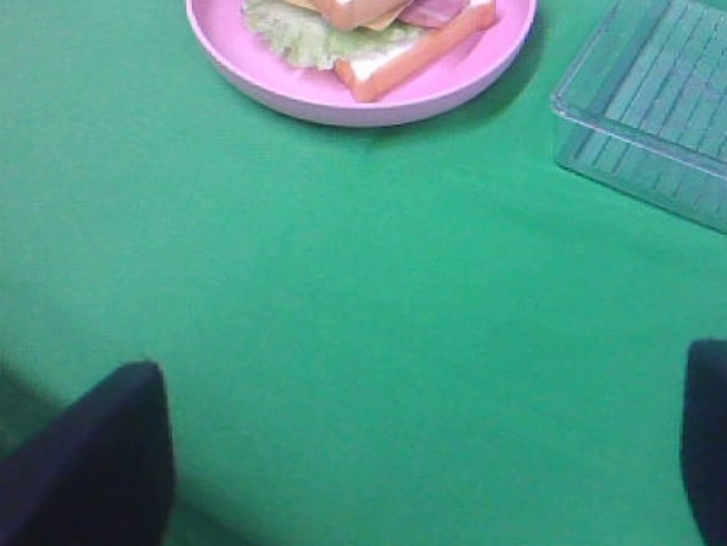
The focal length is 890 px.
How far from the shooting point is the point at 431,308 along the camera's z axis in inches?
16.32

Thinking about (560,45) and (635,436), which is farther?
(560,45)

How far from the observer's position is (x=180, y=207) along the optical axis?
0.454 m

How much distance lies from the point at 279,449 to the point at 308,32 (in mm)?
236

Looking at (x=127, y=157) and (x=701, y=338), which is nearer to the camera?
(x=701, y=338)

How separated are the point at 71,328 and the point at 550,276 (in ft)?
0.728

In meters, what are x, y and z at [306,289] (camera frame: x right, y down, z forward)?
(-0.027, 0.007, 0.424)

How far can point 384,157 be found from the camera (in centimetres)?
46.9

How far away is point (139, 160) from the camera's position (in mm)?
473

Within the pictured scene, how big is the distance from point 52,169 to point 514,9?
275 millimetres

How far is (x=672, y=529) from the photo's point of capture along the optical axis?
1.158 ft

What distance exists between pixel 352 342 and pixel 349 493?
0.224 feet

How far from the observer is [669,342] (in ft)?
1.312

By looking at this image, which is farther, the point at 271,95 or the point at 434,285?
the point at 271,95

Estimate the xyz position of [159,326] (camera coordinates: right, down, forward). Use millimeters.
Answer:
(-92, 23, 415)

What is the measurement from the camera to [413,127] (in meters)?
0.481

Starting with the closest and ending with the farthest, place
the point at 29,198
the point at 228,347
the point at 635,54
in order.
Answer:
the point at 228,347, the point at 29,198, the point at 635,54

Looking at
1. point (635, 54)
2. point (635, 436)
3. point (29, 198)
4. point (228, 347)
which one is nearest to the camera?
point (635, 436)

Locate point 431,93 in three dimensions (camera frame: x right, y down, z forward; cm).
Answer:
(3.8, -10.1, 48.9)

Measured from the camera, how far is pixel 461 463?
0.372 meters

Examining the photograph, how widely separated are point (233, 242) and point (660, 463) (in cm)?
21.9

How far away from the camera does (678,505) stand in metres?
0.358

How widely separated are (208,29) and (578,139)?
219 mm
